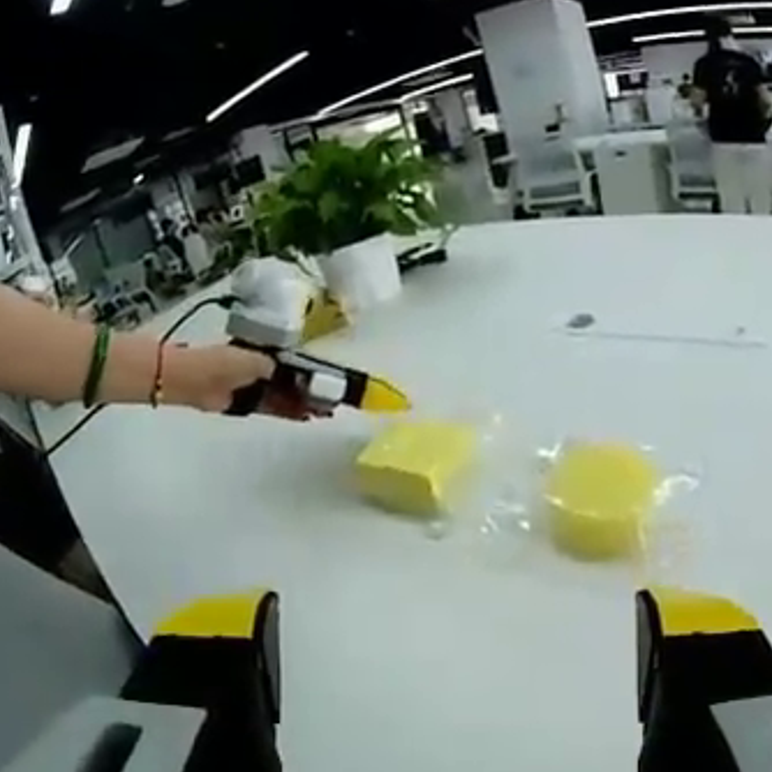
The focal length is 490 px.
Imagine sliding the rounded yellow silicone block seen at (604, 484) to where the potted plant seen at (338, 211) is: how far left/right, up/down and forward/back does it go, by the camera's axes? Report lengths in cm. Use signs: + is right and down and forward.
-29.6, -35.4, 44.6
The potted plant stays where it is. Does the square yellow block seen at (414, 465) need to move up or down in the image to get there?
up
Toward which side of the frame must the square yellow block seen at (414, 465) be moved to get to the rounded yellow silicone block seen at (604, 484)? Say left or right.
right
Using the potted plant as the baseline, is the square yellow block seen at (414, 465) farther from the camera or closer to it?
closer
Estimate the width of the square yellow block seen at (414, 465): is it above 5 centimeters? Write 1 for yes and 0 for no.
1
